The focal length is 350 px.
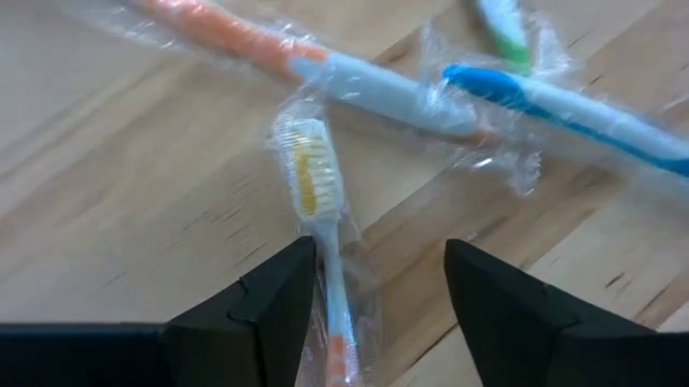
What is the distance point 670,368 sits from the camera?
3.9 cm

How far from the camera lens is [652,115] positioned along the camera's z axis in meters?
0.123

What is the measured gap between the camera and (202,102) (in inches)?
4.29

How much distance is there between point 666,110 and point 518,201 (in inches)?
2.61

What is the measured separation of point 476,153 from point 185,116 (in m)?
0.094

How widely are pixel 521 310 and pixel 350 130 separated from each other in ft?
0.235

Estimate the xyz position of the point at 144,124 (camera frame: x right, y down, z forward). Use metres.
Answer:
(-0.062, -0.022, 0.107)

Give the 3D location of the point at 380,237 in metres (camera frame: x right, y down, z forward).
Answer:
(0.011, 0.013, 0.112)

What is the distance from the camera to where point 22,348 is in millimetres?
35

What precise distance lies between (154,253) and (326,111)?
0.226ft

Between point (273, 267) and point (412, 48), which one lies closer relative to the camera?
point (273, 267)

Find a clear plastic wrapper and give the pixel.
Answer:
(323, 241)

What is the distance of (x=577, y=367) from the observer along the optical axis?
5.2 centimetres

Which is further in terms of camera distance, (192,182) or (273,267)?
(192,182)

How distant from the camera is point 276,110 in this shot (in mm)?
111

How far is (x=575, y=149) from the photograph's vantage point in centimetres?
11.9

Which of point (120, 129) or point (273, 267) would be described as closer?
point (273, 267)

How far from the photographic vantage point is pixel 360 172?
0.112 meters
